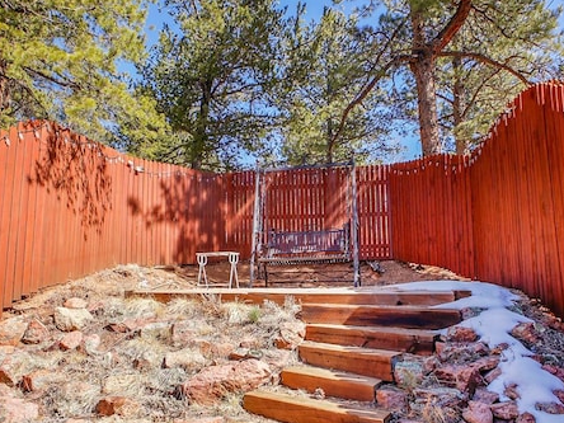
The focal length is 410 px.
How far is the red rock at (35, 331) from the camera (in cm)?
314.1
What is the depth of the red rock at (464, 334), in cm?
255.9
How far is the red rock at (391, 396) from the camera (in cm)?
225.6
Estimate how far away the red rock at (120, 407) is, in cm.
233.4
